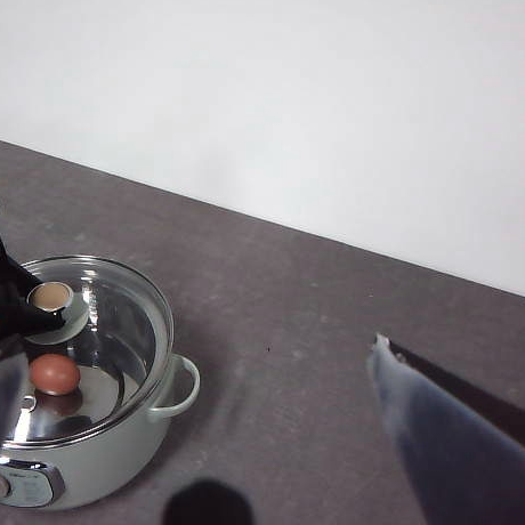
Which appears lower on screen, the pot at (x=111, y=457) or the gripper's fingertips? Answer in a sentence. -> The pot at (x=111, y=457) is lower in the shot.
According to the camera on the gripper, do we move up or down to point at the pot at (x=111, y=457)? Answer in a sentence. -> In image space, the end effector points at the pot after moving down.
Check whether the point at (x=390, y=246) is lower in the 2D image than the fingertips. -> No.
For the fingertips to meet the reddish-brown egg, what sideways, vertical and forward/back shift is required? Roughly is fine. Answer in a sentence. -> The move that takes the tool tip to the reddish-brown egg, in its own frame, is 15 cm left, 25 cm down and 34 cm forward.
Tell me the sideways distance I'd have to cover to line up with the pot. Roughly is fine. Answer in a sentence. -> The TCP must translate sideways to align with the pot, by 8 cm left.
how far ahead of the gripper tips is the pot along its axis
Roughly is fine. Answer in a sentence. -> The along-axis distance from the fingertips to the pot works out to 26 cm.
